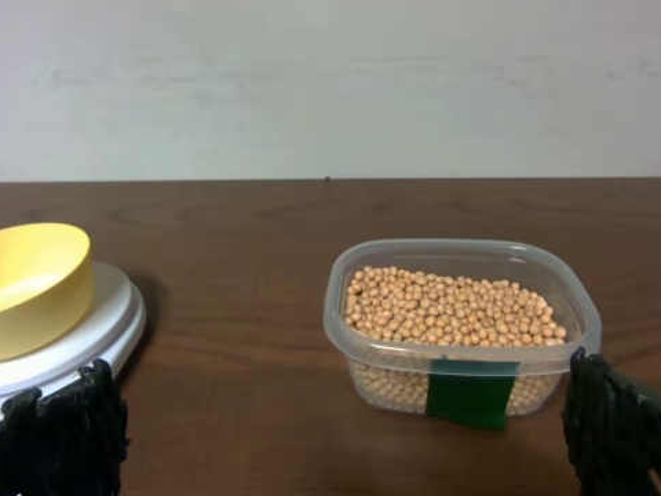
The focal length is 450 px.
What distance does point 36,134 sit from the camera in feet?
2.035

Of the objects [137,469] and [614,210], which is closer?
[137,469]

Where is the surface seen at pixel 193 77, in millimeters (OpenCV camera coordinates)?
(-173, -215, 563)

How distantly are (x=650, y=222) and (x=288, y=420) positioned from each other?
44.7 cm

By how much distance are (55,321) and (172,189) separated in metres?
0.353

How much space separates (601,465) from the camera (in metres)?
0.078

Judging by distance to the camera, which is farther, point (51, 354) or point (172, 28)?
point (172, 28)

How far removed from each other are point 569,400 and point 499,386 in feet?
0.569

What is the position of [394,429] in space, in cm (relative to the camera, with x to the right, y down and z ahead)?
(4.0, 11.4, 28.2)

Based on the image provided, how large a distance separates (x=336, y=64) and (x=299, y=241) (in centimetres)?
22.8

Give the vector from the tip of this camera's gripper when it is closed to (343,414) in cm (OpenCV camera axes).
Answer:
(0.8, 7.4, 19.9)

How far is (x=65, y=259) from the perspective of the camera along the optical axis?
1.135 feet

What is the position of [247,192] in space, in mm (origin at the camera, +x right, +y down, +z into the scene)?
(-112, -75, 602)

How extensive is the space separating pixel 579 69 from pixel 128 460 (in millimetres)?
598

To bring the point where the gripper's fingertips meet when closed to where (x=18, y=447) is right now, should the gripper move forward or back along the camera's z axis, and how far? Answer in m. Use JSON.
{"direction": "back", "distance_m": 0.026}

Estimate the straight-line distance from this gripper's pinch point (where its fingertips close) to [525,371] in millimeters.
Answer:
172

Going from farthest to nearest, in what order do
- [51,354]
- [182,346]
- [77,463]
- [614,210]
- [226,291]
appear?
[614,210] > [226,291] > [182,346] > [51,354] > [77,463]

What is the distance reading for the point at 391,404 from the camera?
11.18 inches

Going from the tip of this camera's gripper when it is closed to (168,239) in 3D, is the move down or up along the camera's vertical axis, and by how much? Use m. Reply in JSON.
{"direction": "up", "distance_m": 0.045}

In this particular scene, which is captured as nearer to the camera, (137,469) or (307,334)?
(137,469)

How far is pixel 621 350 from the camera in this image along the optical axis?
32.6 cm

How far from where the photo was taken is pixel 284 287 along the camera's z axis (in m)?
0.417

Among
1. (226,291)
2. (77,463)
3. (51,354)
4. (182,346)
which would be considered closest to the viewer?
(77,463)

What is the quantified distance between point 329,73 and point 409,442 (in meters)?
0.435

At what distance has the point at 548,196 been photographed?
0.548 meters

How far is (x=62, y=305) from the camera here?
0.983ft

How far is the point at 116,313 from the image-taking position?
335 millimetres
